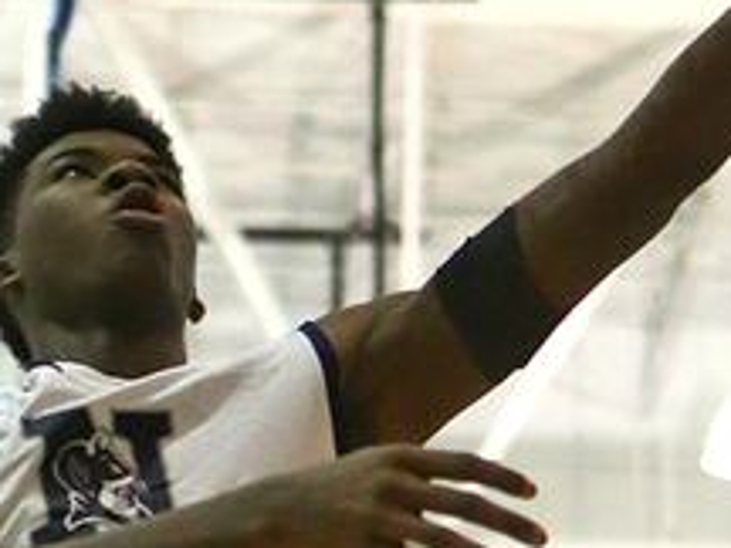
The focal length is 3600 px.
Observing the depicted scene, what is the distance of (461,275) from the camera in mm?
3072

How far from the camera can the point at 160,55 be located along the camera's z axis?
43.1 ft

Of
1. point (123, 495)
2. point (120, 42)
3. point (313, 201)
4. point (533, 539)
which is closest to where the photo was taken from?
point (533, 539)

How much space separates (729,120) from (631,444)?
12.9 m

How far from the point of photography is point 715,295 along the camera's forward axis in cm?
1513

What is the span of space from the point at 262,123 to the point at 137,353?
10314 millimetres

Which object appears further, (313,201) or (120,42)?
(313,201)

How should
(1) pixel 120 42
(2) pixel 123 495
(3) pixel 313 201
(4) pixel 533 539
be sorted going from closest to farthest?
(4) pixel 533 539
(2) pixel 123 495
(1) pixel 120 42
(3) pixel 313 201

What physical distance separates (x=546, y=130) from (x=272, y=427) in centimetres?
1070

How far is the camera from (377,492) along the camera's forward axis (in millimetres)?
2415

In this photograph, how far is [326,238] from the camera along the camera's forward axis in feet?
39.8

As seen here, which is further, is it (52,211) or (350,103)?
(350,103)

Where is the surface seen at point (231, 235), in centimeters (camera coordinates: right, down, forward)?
(-43, -12, 1155)

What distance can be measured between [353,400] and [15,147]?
0.54 m

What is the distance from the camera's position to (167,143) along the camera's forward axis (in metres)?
3.44

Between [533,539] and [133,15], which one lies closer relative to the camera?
[533,539]

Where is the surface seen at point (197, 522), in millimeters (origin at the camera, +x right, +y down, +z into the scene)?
(-117, 173, 2517)

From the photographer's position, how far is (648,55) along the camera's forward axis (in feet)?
43.0

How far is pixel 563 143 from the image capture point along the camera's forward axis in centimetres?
1384

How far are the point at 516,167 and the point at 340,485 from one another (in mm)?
11570

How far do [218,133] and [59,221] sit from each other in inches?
407

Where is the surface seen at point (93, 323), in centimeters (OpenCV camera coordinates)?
(-24, 4, 322)

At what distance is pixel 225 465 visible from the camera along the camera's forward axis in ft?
9.96
